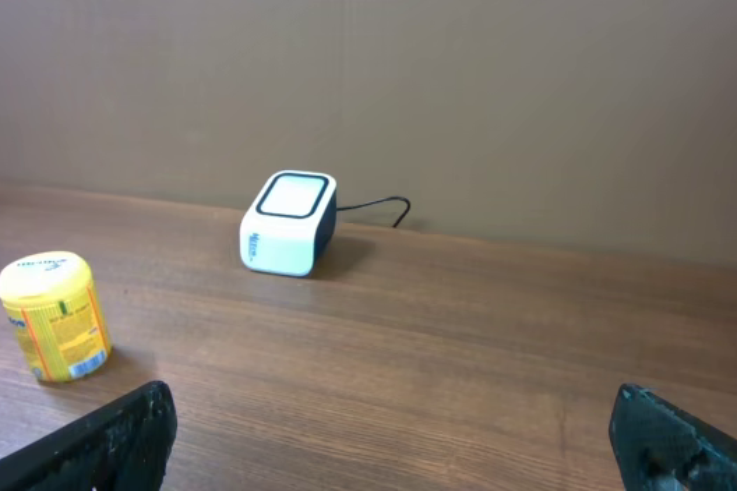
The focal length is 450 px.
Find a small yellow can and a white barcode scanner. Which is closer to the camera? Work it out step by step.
Small yellow can: at (45, 282), depth ≈ 32.8 cm
White barcode scanner: at (288, 226), depth ≈ 50.5 cm
Depths: 32.8 < 50.5
Closer to the camera: small yellow can
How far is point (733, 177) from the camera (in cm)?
55.1
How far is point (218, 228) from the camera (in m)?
0.638
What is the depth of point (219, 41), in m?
0.613
